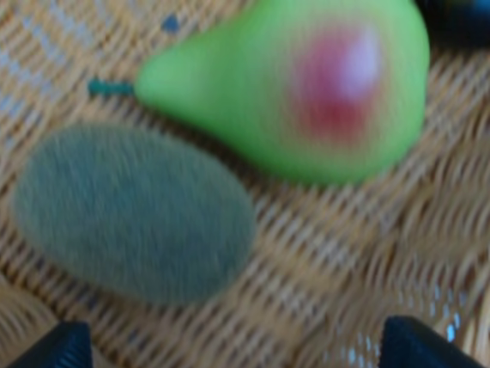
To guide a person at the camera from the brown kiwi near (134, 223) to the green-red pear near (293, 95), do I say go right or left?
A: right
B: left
A
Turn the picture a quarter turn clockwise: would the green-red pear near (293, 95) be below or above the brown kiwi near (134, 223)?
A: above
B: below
B
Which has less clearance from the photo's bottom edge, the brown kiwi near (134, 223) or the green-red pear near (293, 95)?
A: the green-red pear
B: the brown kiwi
B
